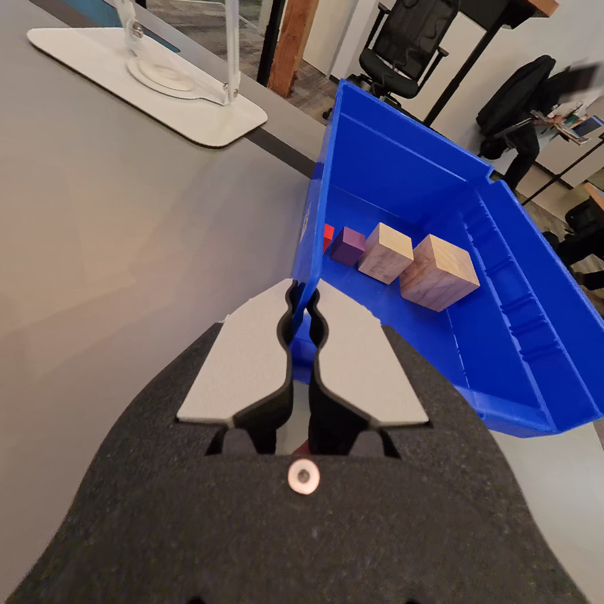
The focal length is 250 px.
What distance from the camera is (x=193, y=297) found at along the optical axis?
186 millimetres

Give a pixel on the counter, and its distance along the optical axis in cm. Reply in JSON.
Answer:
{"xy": [131, 228], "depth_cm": 19.6}

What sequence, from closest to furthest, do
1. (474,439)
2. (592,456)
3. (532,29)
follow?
(474,439), (592,456), (532,29)

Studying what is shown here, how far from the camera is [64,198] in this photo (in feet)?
0.615

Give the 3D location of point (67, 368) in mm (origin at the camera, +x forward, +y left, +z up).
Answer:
(137, 126, -36)

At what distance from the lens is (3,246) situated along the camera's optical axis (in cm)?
15.6

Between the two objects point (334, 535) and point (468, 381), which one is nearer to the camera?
point (334, 535)

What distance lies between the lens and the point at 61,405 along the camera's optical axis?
0.420ft

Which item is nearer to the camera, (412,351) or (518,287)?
(412,351)

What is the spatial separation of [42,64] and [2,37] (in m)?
0.044

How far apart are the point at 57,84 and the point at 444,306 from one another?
0.449 meters

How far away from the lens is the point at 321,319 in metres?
0.097

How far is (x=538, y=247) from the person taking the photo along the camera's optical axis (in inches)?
8.96

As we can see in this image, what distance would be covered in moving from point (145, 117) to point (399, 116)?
0.275 meters

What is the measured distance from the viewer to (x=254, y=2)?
146.96 inches

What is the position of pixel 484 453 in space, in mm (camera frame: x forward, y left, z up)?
(57, -41, -34)

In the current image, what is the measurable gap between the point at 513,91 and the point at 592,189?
1.946m

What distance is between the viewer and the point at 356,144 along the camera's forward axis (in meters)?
0.300
